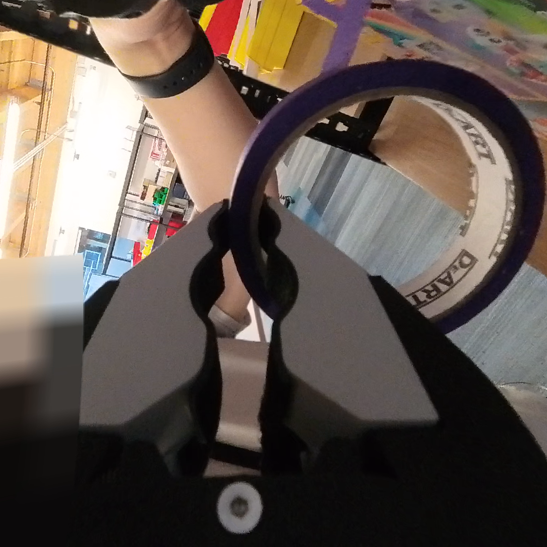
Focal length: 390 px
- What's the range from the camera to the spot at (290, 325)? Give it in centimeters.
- Roughly 8.4 centimeters from the viewpoint.
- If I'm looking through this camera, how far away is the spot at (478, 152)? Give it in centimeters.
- 13.0 centimeters from the camera.
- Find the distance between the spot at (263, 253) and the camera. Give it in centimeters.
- Close to 12.7 centimeters.
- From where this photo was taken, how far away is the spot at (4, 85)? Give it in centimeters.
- 437.9 centimeters.
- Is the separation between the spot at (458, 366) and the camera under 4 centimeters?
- Nope.
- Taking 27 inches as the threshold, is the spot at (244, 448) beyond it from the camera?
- Nope.
